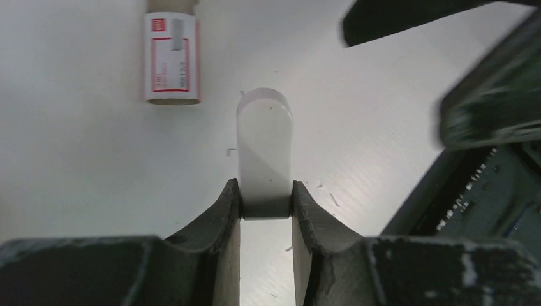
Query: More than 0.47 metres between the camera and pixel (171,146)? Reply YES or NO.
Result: NO.
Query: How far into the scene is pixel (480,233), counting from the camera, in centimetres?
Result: 25.6 centimetres.
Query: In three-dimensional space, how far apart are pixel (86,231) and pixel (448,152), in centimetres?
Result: 31.6 centimetres.
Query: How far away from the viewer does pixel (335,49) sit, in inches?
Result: 9.8 inches.
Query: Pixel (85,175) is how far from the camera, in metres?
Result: 0.200 metres.
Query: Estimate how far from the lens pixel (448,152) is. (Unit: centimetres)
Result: 26.3 centimetres.
